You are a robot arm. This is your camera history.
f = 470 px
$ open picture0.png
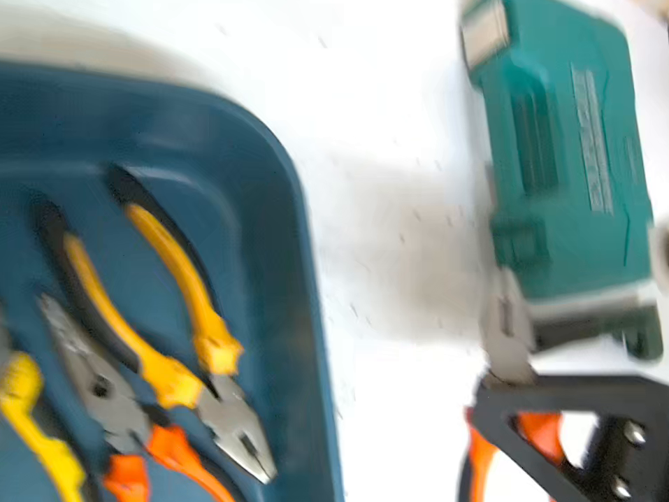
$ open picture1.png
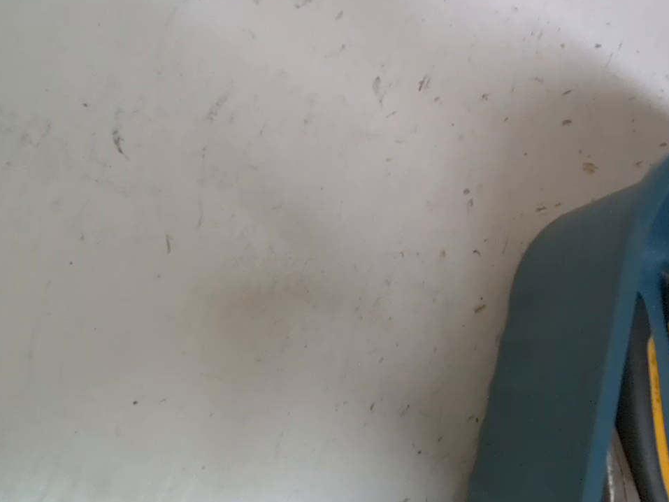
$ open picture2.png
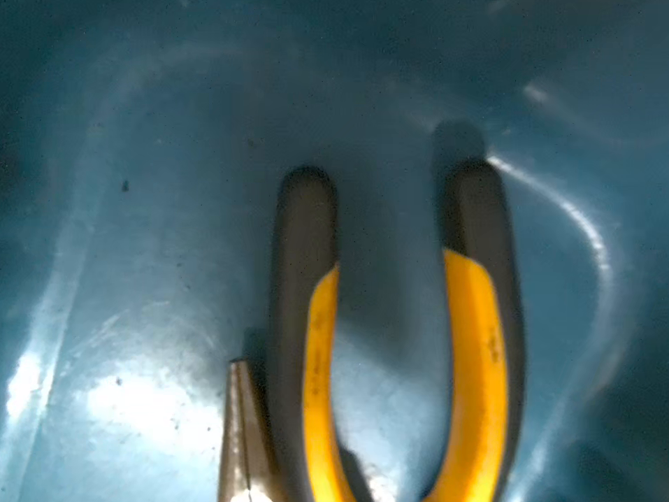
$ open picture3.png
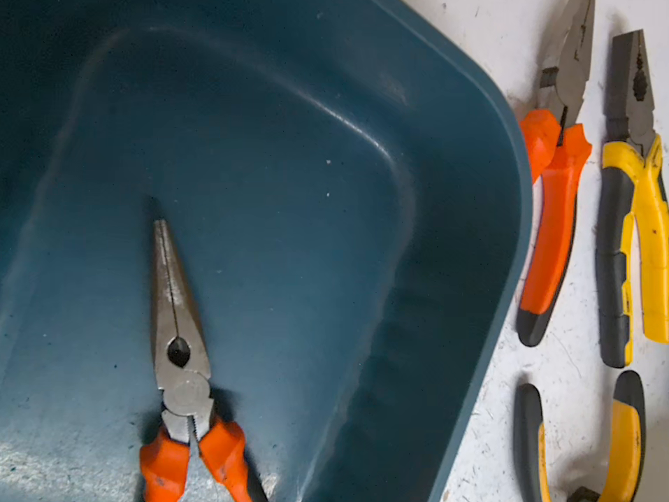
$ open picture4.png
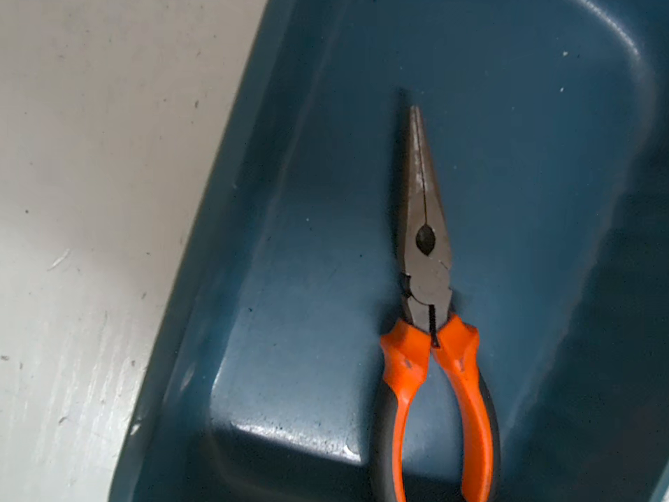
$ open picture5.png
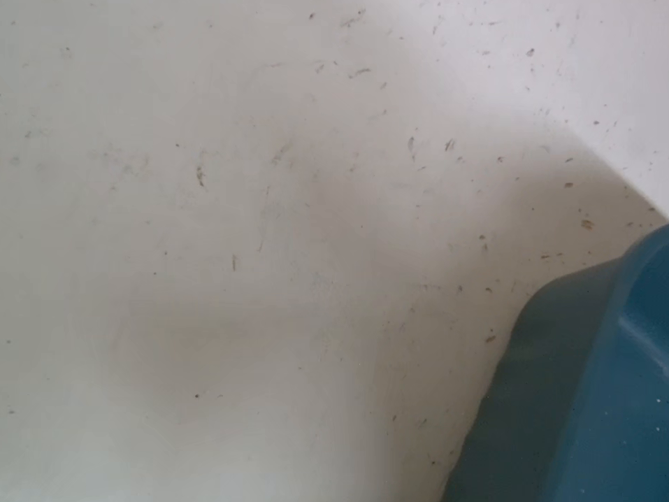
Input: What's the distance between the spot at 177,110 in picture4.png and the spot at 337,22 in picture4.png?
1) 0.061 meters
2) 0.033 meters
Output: 1
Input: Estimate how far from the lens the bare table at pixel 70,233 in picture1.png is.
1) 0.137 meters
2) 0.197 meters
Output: 1
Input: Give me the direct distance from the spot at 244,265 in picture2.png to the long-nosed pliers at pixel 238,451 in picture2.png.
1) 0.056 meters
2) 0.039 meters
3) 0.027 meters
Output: 2
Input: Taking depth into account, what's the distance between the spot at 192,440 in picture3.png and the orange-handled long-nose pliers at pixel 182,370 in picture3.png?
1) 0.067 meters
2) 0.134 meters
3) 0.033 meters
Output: 3
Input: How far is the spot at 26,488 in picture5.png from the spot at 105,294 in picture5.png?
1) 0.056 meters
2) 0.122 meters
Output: 1
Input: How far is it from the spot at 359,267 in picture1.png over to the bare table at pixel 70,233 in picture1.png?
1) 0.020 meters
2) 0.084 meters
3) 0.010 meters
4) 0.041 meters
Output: 2
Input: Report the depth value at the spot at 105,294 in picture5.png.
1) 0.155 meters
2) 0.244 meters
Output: 1
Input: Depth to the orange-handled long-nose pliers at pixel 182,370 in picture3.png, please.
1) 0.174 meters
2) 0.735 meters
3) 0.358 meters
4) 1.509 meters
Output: 1
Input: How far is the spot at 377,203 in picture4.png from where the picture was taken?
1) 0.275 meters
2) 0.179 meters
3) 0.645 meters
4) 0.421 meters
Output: 2
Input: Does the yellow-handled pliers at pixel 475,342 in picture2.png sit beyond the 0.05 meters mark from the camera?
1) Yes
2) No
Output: 1
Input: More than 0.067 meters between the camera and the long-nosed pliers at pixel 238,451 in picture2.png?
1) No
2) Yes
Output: 2
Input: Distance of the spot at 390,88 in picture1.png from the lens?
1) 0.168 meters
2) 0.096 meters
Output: 1
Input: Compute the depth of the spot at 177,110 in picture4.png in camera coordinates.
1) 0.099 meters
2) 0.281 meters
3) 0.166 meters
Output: 3
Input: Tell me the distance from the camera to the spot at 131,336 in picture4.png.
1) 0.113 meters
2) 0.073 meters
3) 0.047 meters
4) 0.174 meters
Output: 4
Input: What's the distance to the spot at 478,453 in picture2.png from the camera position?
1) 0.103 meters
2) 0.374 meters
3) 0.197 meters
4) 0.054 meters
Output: 1
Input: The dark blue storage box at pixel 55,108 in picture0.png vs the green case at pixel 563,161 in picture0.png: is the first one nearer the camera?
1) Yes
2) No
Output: 1
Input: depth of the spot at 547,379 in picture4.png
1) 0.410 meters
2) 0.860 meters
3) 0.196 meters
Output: 3
